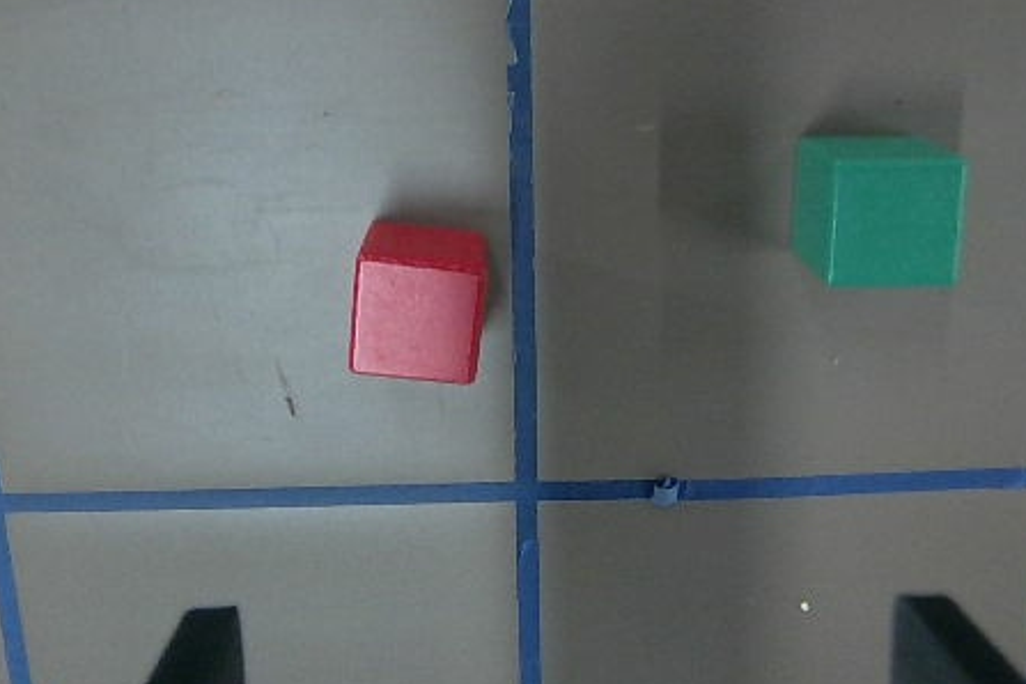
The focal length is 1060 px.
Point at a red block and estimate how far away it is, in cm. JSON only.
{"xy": [421, 278], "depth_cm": 39.8}
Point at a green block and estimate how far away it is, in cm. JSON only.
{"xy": [880, 198], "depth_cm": 38.6}
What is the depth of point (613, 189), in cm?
43.9
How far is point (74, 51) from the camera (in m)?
0.424
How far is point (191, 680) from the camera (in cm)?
12.4
